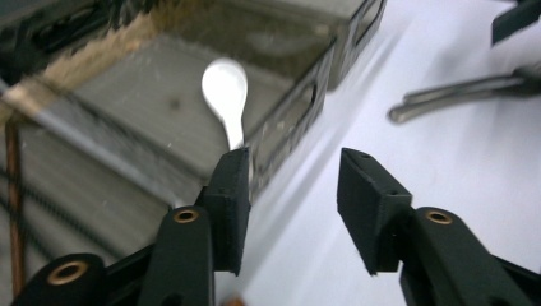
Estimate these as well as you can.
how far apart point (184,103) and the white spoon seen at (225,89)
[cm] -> About 4.6 centimetres
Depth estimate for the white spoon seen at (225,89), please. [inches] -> About 10.4 inches
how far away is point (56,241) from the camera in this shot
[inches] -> About 7.7 inches
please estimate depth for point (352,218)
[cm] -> About 8.9 centimetres
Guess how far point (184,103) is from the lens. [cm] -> About 27.6 centimetres
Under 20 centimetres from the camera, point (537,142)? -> No
